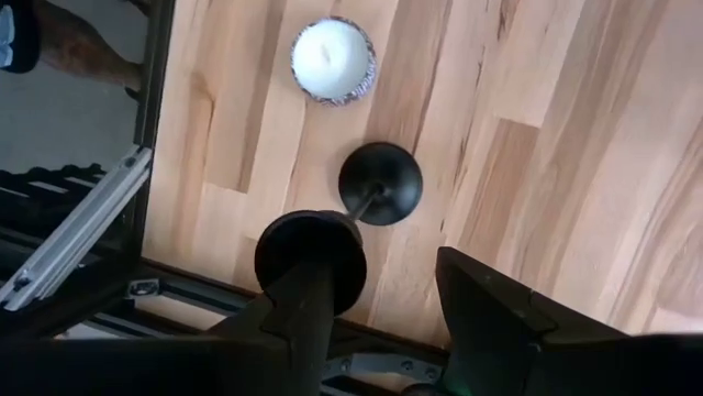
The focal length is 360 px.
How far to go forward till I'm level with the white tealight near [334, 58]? 18.1 cm
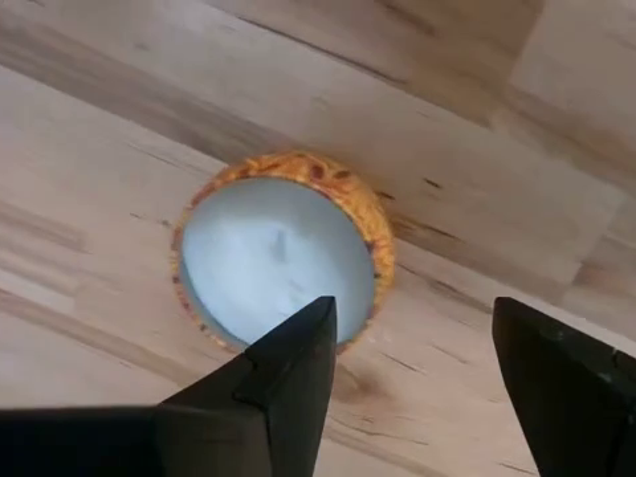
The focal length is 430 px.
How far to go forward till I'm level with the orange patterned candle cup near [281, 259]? 1.3 cm
